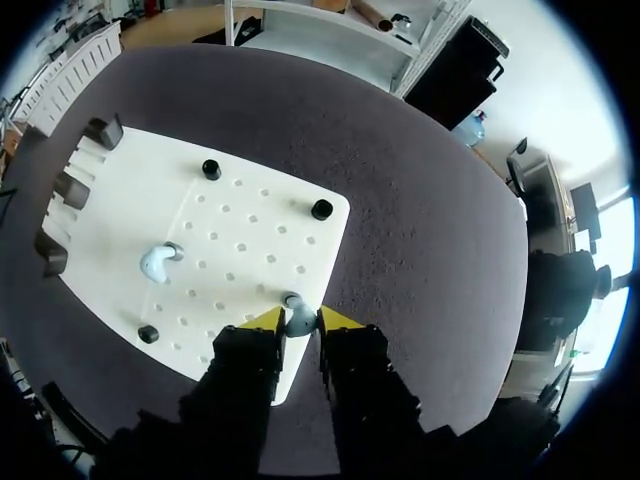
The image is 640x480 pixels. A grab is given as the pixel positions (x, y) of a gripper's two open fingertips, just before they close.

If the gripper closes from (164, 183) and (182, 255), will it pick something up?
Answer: No

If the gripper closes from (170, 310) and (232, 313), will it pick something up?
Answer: No

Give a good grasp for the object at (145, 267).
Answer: [[158, 226], [183, 304]]

